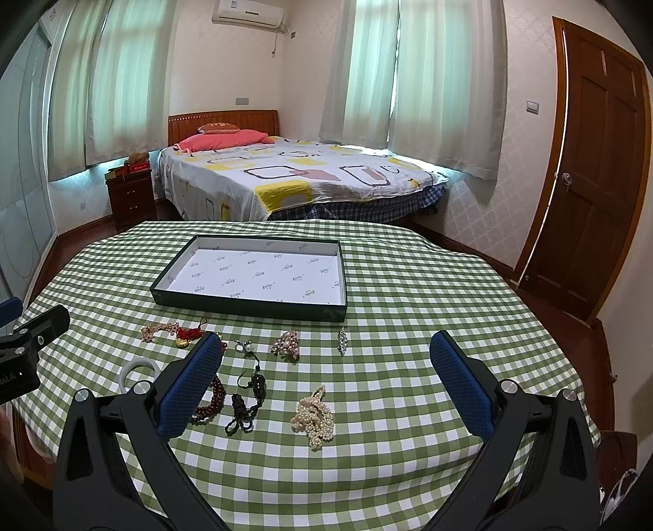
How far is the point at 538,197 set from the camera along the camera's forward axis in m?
1.172

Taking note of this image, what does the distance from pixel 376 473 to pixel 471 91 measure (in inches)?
76.07

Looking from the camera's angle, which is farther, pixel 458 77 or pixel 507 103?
pixel 458 77

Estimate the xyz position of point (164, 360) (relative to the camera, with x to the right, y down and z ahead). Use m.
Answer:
(-0.226, 0.134, 0.278)

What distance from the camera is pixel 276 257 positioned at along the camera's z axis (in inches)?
20.85

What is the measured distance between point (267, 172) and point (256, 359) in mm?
840

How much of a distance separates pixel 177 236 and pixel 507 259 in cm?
191.5

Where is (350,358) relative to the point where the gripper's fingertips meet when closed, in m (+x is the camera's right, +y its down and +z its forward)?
(0.031, 0.092, 0.196)

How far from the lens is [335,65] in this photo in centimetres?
181.3

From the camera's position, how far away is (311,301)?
0.419 meters

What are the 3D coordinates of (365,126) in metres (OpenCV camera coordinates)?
(0.319, -1.153, 1.875)

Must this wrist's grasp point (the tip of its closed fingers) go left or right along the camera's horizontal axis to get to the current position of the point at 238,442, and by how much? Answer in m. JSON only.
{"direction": "left", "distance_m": 0.095}

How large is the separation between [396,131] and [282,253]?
1.668 meters

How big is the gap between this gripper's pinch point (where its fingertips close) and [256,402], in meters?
0.193

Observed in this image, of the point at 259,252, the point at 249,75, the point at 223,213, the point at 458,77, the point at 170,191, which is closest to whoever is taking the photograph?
the point at 259,252

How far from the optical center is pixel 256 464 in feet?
0.610

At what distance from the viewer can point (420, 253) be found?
603mm

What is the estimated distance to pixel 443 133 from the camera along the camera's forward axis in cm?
143.3

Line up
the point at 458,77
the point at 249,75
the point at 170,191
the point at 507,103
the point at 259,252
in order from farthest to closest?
the point at 249,75, the point at 170,191, the point at 458,77, the point at 507,103, the point at 259,252

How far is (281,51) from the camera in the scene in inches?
91.01

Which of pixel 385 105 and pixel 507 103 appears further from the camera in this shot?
pixel 385 105

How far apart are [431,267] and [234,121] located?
2.783m

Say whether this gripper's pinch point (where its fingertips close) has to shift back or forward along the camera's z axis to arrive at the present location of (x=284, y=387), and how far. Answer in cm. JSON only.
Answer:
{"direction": "forward", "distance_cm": 14.8}

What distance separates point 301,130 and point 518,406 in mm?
2982

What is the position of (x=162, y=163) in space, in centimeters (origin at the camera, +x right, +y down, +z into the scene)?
(-148.7, -90.4, 179.2)

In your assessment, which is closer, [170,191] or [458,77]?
[458,77]

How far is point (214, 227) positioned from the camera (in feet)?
2.143
